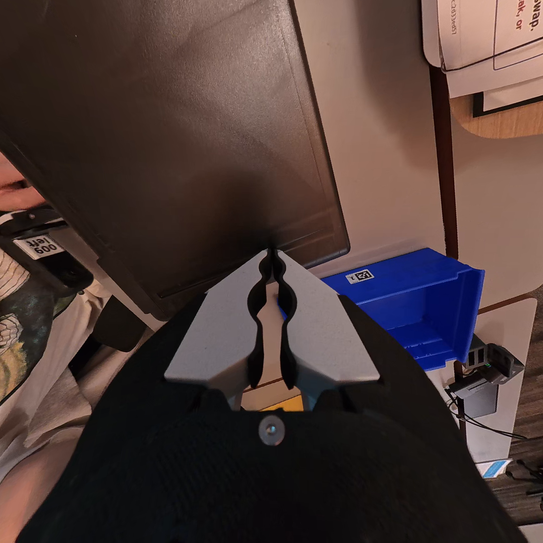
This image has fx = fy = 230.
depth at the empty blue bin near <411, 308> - 48 centimetres
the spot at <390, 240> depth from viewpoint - 39 centimetres
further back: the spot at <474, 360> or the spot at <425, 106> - The spot at <474, 360>
